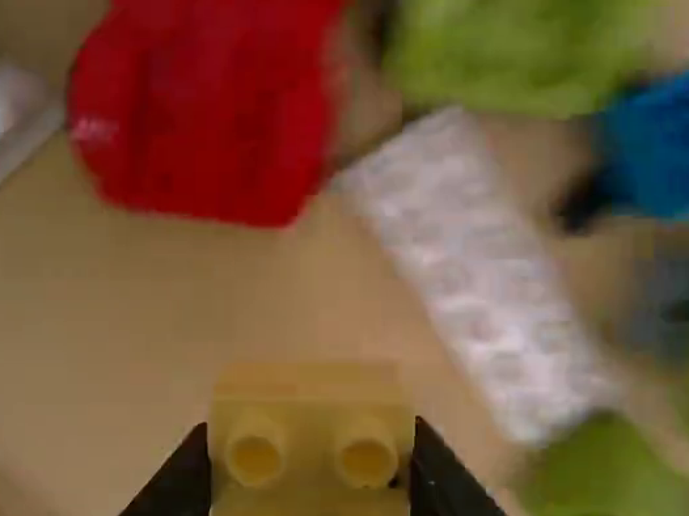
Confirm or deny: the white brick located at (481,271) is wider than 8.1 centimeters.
no
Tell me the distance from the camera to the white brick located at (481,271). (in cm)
about 14.9 centimeters
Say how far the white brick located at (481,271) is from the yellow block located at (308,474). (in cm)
about 9.3 centimeters
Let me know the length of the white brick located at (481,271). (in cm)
about 10.4 centimeters
